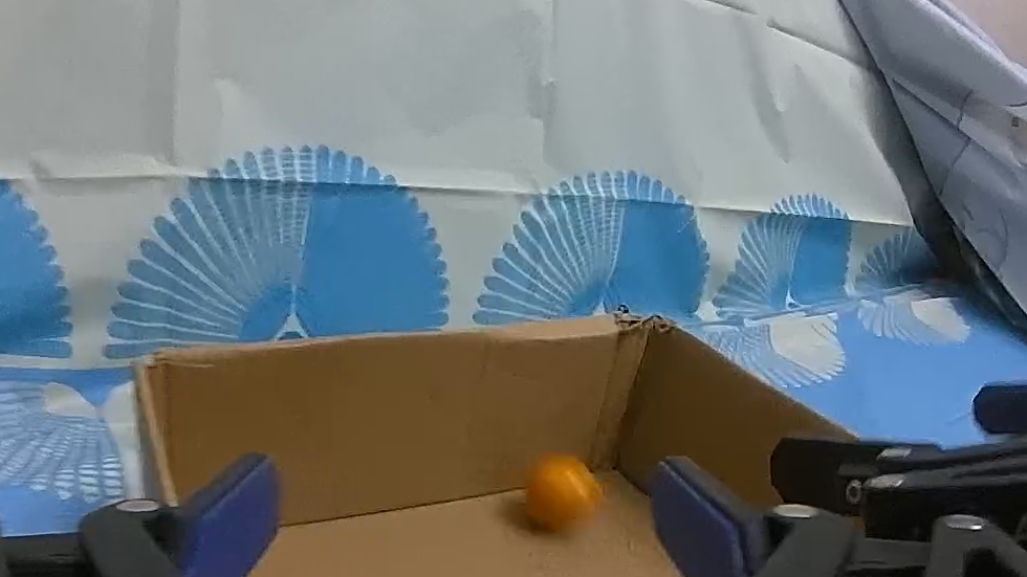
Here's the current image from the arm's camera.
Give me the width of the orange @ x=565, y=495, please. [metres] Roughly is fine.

0.04 metres

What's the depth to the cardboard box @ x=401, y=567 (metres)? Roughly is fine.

0.36 metres

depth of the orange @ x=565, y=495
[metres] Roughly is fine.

0.40 metres

